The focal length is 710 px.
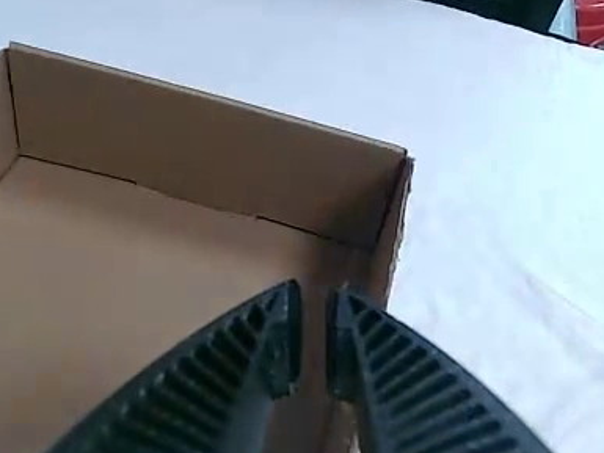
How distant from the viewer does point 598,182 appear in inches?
14.86

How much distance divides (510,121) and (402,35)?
0.10 meters

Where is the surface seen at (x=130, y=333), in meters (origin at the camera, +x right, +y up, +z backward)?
(-0.061, -0.038, -0.259)

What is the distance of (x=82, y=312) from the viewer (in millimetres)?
260

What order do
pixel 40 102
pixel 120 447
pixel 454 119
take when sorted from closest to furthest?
pixel 120 447 < pixel 40 102 < pixel 454 119

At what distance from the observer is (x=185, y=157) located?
0.28 metres

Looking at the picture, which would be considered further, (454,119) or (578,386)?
(454,119)

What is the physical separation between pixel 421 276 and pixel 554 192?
0.335 feet

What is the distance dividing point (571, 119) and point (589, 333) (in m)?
0.16

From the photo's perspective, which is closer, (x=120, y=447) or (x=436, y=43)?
(x=120, y=447)

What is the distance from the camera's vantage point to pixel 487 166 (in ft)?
1.23

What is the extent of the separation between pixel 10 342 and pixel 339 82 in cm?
24.0

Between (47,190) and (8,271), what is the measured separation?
37mm

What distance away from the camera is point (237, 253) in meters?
0.29

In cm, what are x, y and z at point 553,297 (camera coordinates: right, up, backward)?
(11.2, -3.2, -31.8)

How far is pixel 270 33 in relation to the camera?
0.44 m

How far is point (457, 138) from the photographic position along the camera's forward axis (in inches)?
15.38

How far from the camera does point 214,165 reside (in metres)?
0.28

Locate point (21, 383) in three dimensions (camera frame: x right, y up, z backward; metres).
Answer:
(-0.091, -0.051, -0.240)

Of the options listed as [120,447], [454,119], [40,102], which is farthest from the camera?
[454,119]

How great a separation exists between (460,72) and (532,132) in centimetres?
6.4

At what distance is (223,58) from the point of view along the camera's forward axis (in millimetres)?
418
